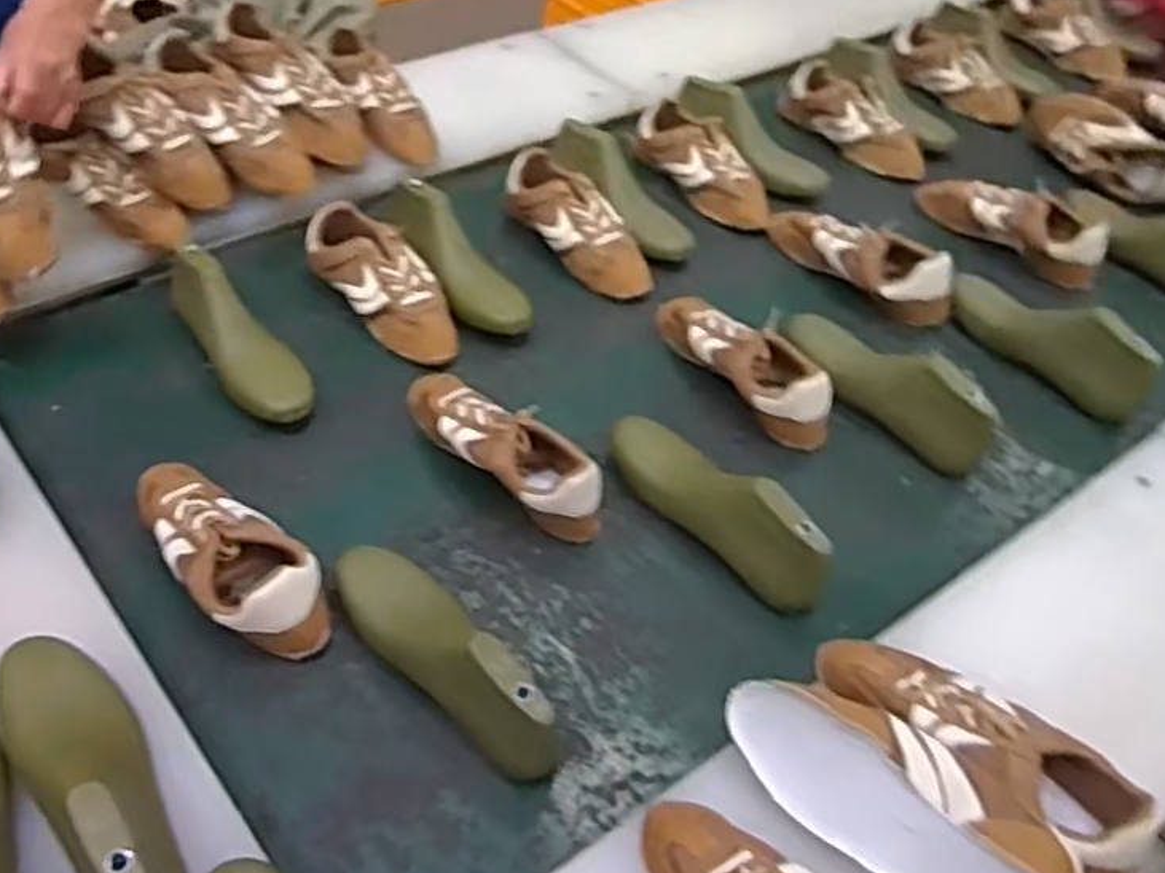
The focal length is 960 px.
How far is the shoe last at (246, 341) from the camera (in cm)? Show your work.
Edge pixels: (170, 259), (304, 421)
True size across the view ~ 22.7 cm
Size in pixels = sqrt((304 - 170)**2 + (421 - 259)**2) = 210 px
Distance = focal length * true size / size in pixels = 960 * 22.7 / 210 = 103.8 cm
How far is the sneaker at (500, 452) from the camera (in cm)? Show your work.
Edge pixels: (413, 382), (599, 530)
True size across the view ~ 23.9 cm
Size in pixels = sqrt((599 - 413)**2 + (530 - 382)**2) = 238 px
Distance = focal length * true size / size in pixels = 960 * 23.9 / 238 = 96.4 cm
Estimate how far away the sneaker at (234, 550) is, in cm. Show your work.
Edge pixels: (136, 501), (331, 630)
True size across the view ~ 20.9 cm
Size in pixels = sqrt((331 - 136)**2 + (630 - 501)**2) = 234 px
Distance = focal length * true size / size in pixels = 960 * 20.9 / 234 = 85.7 cm
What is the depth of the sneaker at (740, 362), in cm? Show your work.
Edge pixels: (668, 300), (826, 441)
True size across the view ~ 23.8 cm
Size in pixels = sqrt((826 - 668)**2 + (441 - 300)**2) = 212 px
Distance = focal length * true size / size in pixels = 960 * 23.8 / 212 = 107.8 cm
